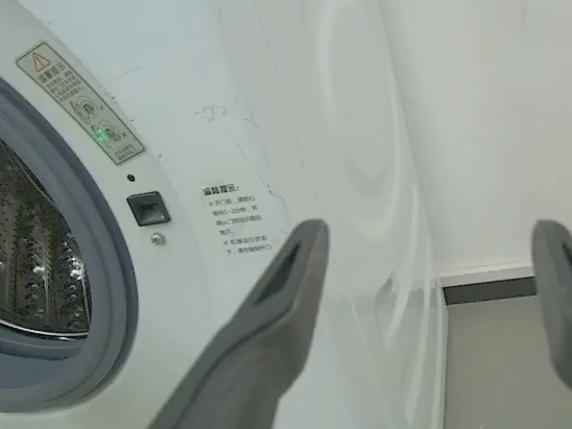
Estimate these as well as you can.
Of the pair the spot at x=520, y=368 and the spot at x=365, y=343, the one farther out is the spot at x=520, y=368.
Of the pair the spot at x=571, y=289 and the spot at x=447, y=137, the one farther out is the spot at x=447, y=137.
Of the pair the spot at x=431, y=335 and the spot at x=182, y=24, the one farther out is the spot at x=431, y=335.
The spot at x=68, y=399 has a depth from the camera of 48.7 cm.
